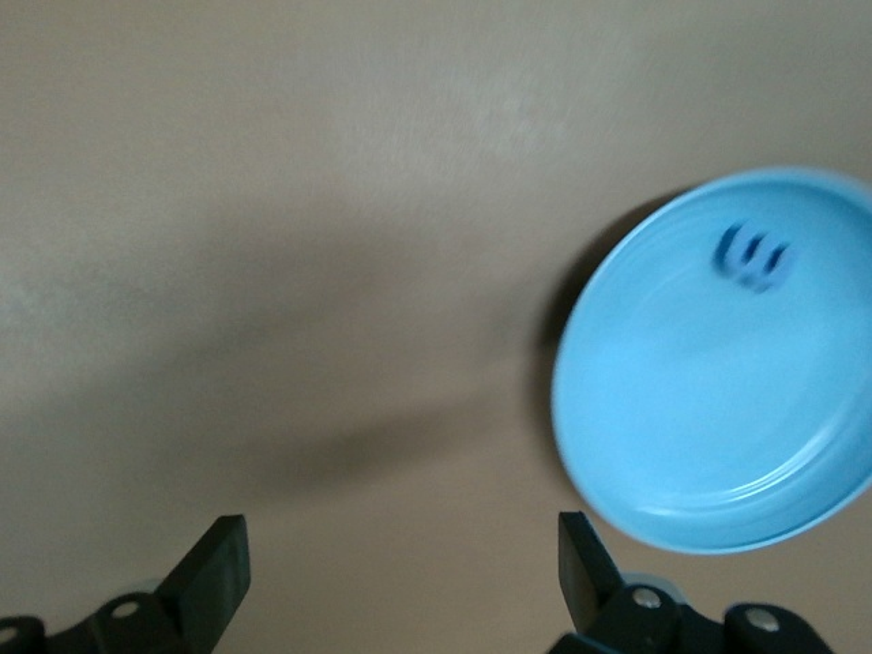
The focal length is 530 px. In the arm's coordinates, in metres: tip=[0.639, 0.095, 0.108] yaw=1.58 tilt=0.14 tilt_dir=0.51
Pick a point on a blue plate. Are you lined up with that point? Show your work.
Blue plate: pixel (721, 368)
Going straight down, the gripper lands at: (401, 396)
Error right in the picture ≈ 0.169 m
Error up in the picture ≈ 0.010 m
Picture right, in the arm's axes = (cos(yaw), sin(yaw)) = (cos(1.58), sin(1.58)) = (-0.009, 1.000)
Picture up, in the arm's axes = (-sin(yaw), cos(yaw)) = (-1.000, -0.009)
Move = error right × picture right + error up × picture up = 0.169 × (-0.009, 1.000) + 0.010 × (-1.000, -0.009) = (-0.012, 0.169) m
Goal = tip + move = (0.639, 0.095) + (-0.012, 0.169) = (0.627, 0.264) m
Length of the move = √((-0.012)² + 0.169²) = 0.169 m
Lined up (within 0.02 m)? 0.169 ≥ 0.02, so no
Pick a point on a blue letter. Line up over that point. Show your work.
Blue letter: pixel (752, 252)
Going straight down, the gripper lands at: (401, 396)
Error right in the picture ≈ 0.176 m
Error up in the picture ≈ 0.071 m
Picture right, in the arm's axes = (cos(yaw), sin(yaw)) = (cos(1.58), sin(1.58)) = (-0.009, 1.000)
Picture up, in the arm's axes = (-sin(yaw), cos(yaw)) = (-1.000, -0.009)
Move = error right × picture right + error up × picture up = 0.176 × (-0.009, 1.000) + 0.071 × (-1.000, -0.009) = (-0.073, 0.175) m
Goal = tip + move = (0.639, 0.095) + (-0.073, 0.175) = (0.566, 0.270) m
Length of the move = √((-0.073)² + 0.175²) = 0.190 m
Lined up before moving (within 0.02 m)? 0.190 ≥ 0.02, so no
